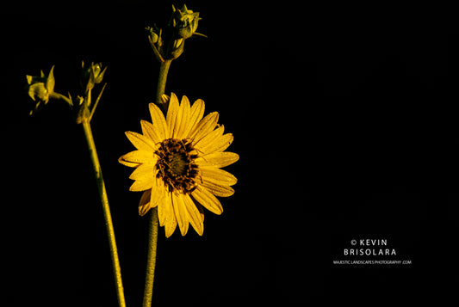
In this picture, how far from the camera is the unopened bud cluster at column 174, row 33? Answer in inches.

Depth: 16.1 inches.

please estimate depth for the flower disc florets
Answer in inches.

Roughly 16.9 inches from the viewpoint.

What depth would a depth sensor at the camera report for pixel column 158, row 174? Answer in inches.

Pixel column 158, row 174 sits about 16.5 inches away.

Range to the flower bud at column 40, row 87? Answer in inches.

The flower bud at column 40, row 87 sits about 14.9 inches away.

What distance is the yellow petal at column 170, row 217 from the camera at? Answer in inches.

16.5 inches or so.

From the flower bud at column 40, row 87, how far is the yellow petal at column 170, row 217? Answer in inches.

~3.7 inches

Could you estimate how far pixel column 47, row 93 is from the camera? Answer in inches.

15.0 inches, roughly.

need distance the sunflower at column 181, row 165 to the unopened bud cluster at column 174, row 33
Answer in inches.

Just about 2.8 inches.

